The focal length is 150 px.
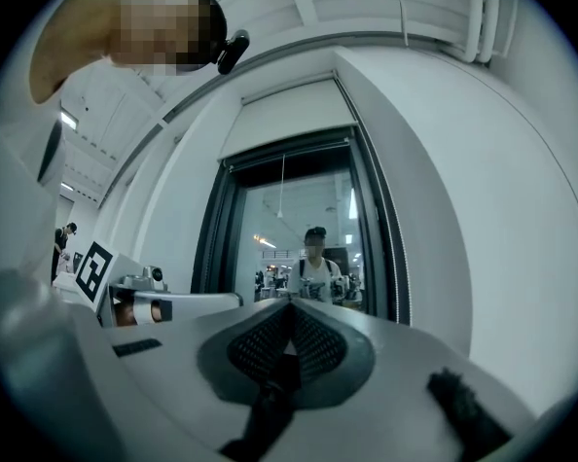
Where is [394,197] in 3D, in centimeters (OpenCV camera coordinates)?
(31.1, -9.5, 37.0)

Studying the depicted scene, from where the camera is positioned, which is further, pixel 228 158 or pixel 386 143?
pixel 228 158

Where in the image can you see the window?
(291, 229)

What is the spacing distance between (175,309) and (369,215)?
497mm

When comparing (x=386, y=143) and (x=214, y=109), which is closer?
(x=386, y=143)

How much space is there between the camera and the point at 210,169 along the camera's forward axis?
692mm

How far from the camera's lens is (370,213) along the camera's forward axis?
0.43m

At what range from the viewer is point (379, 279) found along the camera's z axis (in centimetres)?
36.5

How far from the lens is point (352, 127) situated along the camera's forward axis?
0.54 m

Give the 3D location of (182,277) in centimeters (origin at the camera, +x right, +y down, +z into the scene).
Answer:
(-43.3, 19.3, 51.4)

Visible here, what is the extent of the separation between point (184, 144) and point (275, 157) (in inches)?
17.49

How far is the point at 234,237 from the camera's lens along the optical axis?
781 mm

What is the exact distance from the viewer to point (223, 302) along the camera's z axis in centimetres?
12.4

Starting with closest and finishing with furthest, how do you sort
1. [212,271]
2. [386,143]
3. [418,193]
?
[418,193], [386,143], [212,271]

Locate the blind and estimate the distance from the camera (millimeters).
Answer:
(282,120), 678 millimeters

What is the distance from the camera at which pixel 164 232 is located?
0.46 metres

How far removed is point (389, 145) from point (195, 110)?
1.67m

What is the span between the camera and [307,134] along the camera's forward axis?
1.972ft

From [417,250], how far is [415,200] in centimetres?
11.1
